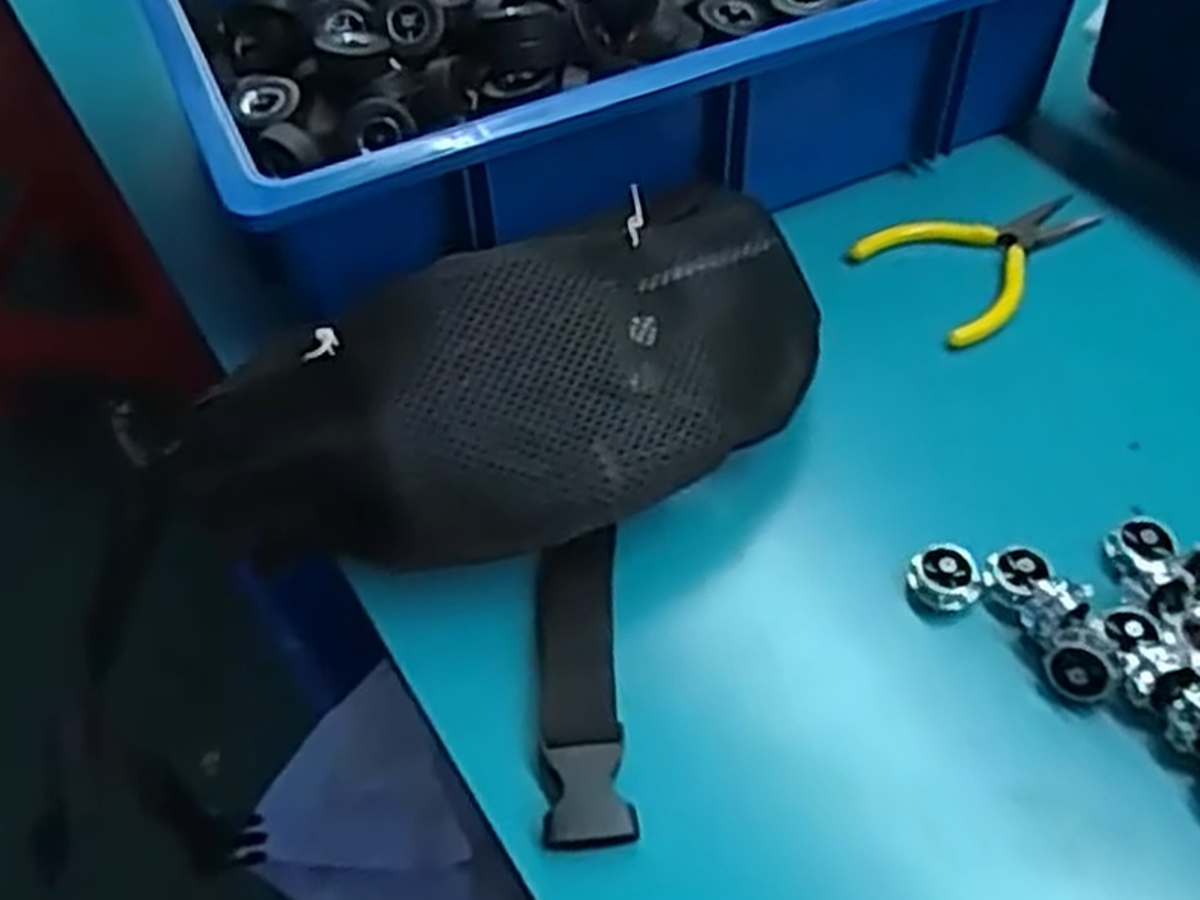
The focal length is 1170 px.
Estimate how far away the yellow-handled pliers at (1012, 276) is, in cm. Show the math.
Edge pixels: (1092, 213), (965, 350)
Real span parallel to the image plane ≈ 9.1 cm
Apparent span = √((1092 − 965)² + (350 − 213)²) = 187 px
Depth = focal length × real span ÷ apparent span = 1170 × 9.1 ÷ 187 = 56.9 cm
